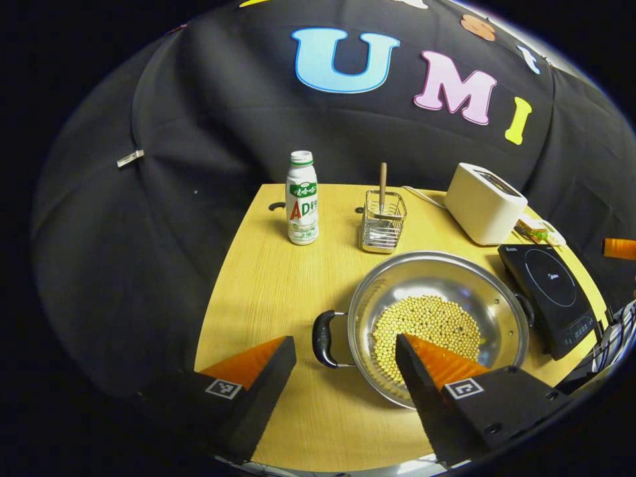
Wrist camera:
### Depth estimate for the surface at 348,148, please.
63.8 centimetres.

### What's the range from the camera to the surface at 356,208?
55.8 centimetres.

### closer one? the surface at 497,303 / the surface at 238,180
The surface at 497,303.

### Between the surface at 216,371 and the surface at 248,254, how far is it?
33.4 centimetres.

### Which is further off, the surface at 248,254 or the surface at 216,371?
The surface at 248,254.

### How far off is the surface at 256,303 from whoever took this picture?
31.4 centimetres.

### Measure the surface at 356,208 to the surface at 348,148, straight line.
25.7 centimetres.

